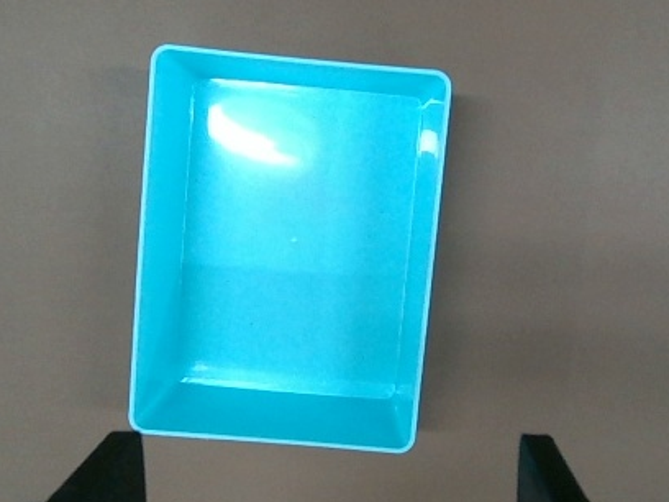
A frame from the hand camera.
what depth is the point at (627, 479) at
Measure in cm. approximately 64.8 centimeters
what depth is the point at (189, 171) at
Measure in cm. approximately 61.8 centimeters
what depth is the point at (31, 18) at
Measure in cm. approximately 60.4 centimeters
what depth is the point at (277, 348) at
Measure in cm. approximately 63.9 centimeters
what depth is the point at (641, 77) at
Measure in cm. approximately 59.9 centimeters
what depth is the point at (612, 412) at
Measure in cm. approximately 64.0 centimeters
